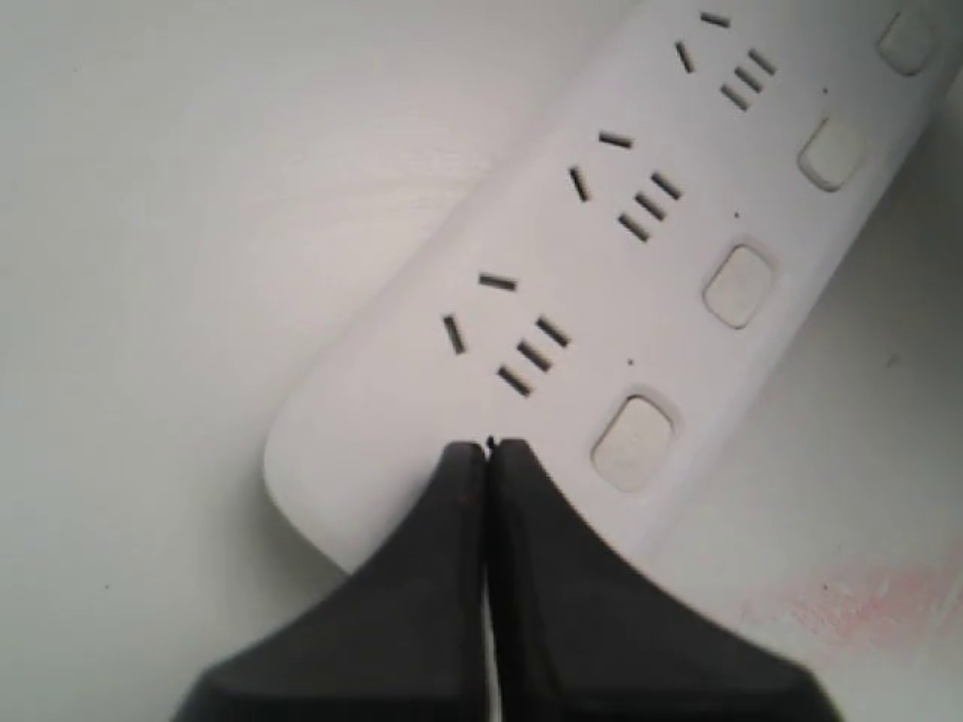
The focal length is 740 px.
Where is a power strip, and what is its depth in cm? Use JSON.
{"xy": [607, 304], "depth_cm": 15.2}
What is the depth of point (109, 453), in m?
0.14
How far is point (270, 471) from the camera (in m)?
0.13
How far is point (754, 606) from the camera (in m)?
0.17
